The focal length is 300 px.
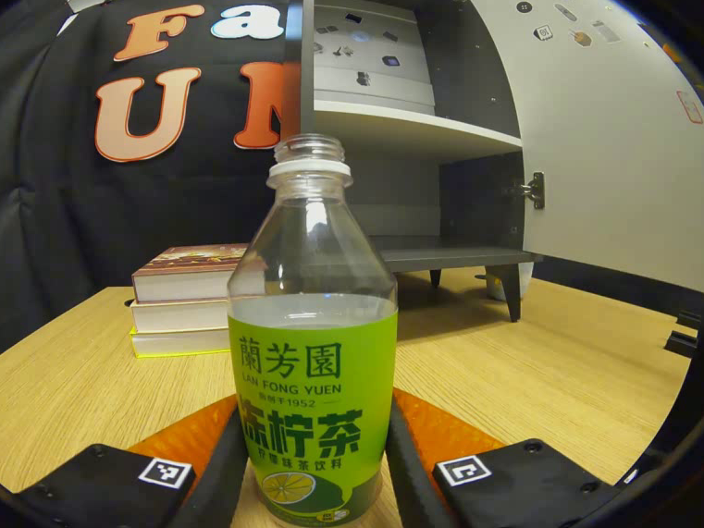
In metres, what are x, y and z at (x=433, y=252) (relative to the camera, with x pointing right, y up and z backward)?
(0.112, 0.017, -0.393)

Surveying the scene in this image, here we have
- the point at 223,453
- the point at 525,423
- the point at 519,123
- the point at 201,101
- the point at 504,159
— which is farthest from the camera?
the point at 201,101

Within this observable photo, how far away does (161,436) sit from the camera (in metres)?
0.078

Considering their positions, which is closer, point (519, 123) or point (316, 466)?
point (316, 466)

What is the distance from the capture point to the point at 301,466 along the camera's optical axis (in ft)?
0.269

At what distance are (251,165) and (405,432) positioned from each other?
0.733 meters

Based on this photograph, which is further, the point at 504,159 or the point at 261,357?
the point at 504,159

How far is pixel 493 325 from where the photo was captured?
0.451 meters

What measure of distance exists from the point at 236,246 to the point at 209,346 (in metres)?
0.261

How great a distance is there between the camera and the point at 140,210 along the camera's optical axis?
616 mm

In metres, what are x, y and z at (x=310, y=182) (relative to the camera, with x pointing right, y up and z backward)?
(-0.014, 0.033, -0.101)

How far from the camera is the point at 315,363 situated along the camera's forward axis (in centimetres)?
8.3

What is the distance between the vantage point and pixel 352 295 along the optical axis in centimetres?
9.0

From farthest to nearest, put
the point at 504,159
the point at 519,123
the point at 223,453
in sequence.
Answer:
the point at 504,159
the point at 519,123
the point at 223,453

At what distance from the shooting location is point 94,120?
0.502 meters

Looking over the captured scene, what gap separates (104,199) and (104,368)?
2.001 feet

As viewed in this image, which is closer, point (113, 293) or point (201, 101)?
point (113, 293)

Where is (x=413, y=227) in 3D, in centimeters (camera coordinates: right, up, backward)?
(14.0, 9.3, -64.8)

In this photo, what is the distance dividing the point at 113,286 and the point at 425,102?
1017 millimetres

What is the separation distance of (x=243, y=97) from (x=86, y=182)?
0.527 meters

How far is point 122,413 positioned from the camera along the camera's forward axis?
0.180 meters

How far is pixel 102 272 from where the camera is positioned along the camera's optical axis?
62.1cm

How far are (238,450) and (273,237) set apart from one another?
0.097 m
